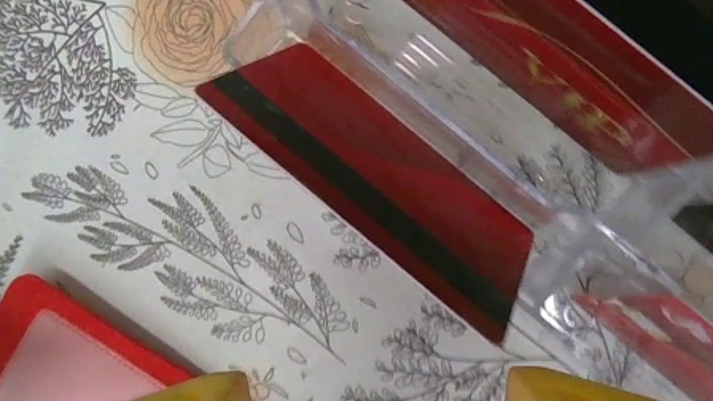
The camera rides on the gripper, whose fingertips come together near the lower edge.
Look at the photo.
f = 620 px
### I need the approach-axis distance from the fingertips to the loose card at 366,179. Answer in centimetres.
around 5.9 centimetres

